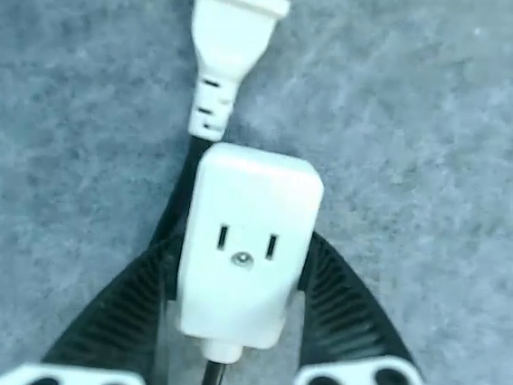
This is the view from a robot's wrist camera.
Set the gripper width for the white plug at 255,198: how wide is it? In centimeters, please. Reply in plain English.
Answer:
Probably around 3.0 centimeters.
